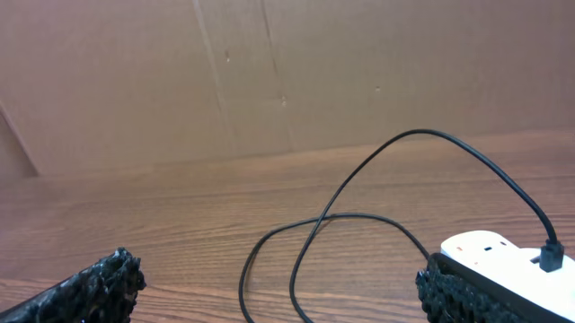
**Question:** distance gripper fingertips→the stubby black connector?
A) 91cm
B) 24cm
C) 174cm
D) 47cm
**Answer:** B)

